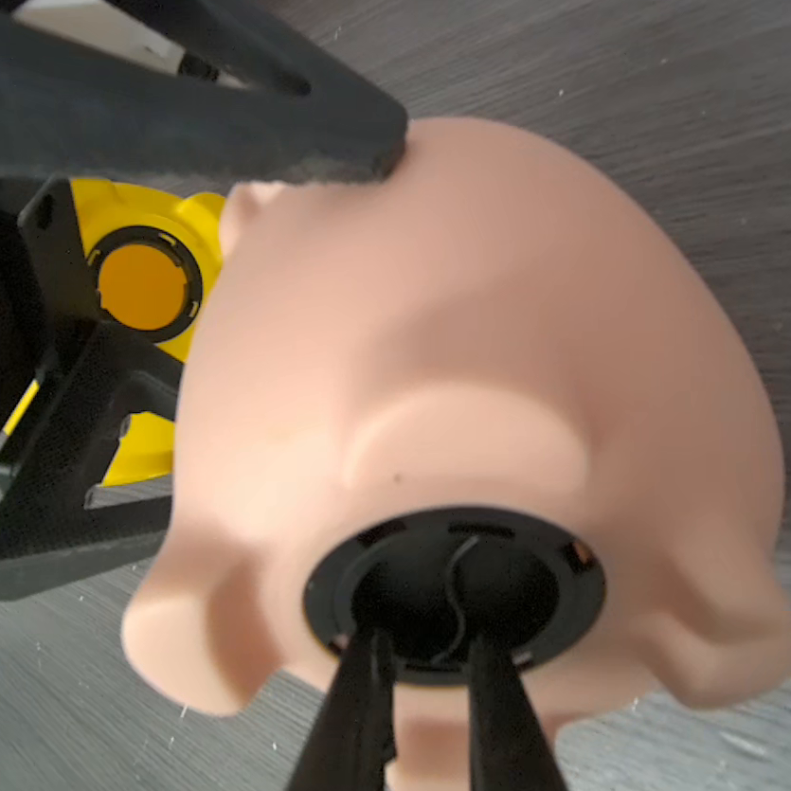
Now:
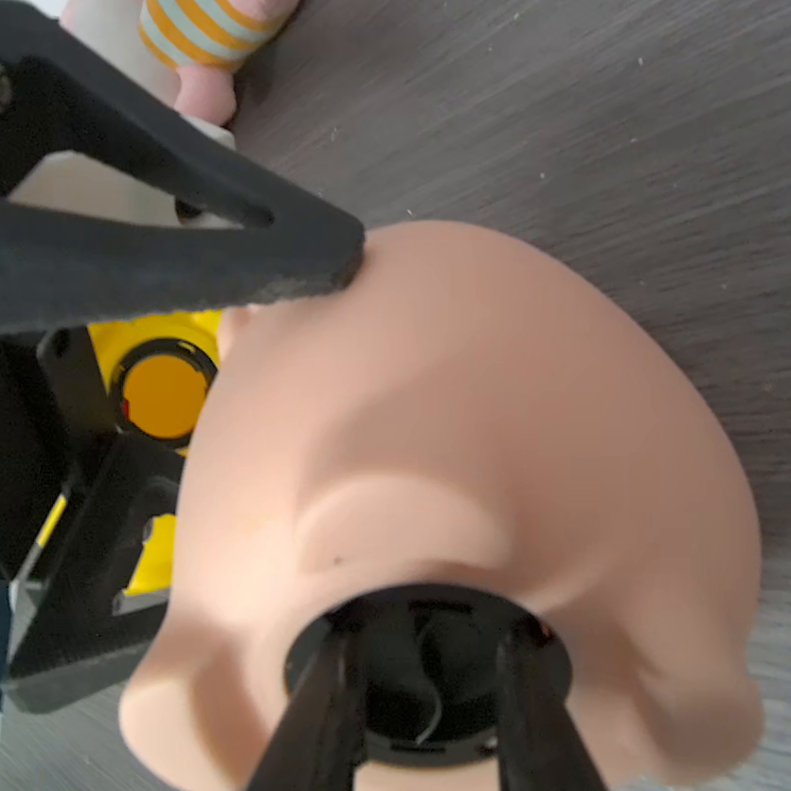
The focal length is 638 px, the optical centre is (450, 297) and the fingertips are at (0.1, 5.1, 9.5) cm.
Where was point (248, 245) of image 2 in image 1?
[282, 113]
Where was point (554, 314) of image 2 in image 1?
[608, 229]
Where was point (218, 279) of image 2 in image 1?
[247, 146]
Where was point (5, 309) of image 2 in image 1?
out of view
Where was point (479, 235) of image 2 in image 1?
[526, 138]
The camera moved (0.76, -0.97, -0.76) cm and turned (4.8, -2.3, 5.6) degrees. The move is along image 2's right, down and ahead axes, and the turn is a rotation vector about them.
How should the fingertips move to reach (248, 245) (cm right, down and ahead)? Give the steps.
In image 1: (282, 113)
Lens distortion: small, but non-square pixels can throw off triangulation
Estimated depth ≈ 9.8 cm
Right of the camera = (x - centre x) · depth / focal length = (248 - 450) · 9.8 / 638 = -3.1 cm
Down from the camera = (y - centre y) · depth / focal length = (245 - 297) · 9.8 / 638 = -0.8 cm
From the fingertips = (right, down, depth) - fingertips = (-3.1, -0.8, 9.8) - (0.1, 5.1, 9.5) = (-3.2, -5.9, 0.3) cm
Between the fingers? no
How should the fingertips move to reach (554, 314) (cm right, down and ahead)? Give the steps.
In image 1: (608, 229)
Lens distortion: small, but non-square pixels can throw off triangulation
Estimated depth ≈ 10.4 cm
Right of the camera = (x - centre x) · depth / focal length = (554 - 450) · 10.4 / 638 = 1.7 cm
Down from the camera = (y - centre y) · depth / focal length = (314 - 297) · 10.4 / 638 = 0.3 cm
From the fingertips = (right, down, depth) - fingertips = (1.7, 0.3, 10.4) - (0.1, 5.1, 9.5) = (1.6, -4.8, 0.9) cm
Between the fingers? no
